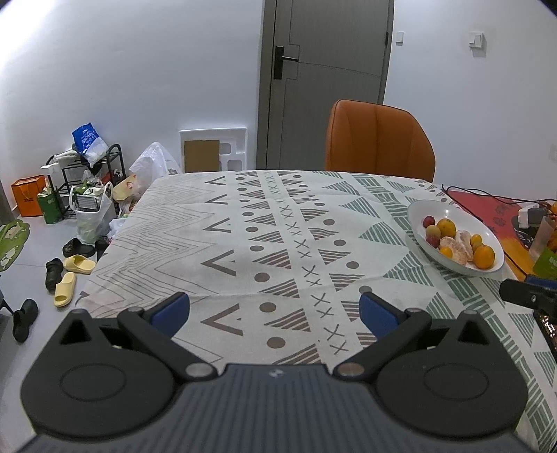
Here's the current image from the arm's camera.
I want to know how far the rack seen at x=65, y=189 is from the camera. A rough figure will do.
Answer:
Approx. 156 cm
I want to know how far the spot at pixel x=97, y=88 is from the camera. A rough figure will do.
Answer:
Approx. 125 cm
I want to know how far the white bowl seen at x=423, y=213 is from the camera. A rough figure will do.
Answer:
Approx. 43 cm
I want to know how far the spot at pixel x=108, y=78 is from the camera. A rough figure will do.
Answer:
Approx. 123 cm
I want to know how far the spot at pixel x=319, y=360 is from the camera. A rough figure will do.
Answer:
Approx. 23 cm
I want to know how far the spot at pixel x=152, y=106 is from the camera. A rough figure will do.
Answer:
Approx. 142 cm
